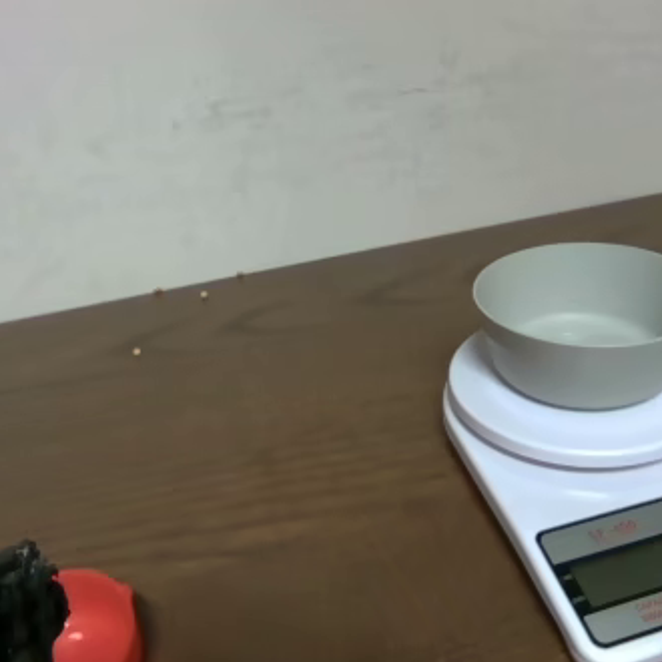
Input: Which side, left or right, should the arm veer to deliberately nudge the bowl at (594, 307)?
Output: right
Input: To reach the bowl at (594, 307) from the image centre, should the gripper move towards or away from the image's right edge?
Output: towards
